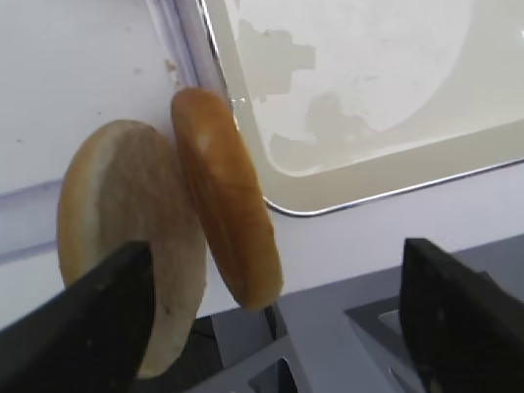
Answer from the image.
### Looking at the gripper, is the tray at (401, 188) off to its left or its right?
right

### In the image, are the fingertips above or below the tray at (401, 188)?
below

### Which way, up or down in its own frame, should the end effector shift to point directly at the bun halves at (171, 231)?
down

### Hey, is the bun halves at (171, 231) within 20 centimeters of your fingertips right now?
yes

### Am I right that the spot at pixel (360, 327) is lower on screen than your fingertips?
yes

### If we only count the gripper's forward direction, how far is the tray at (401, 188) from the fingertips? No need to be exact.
10 centimeters

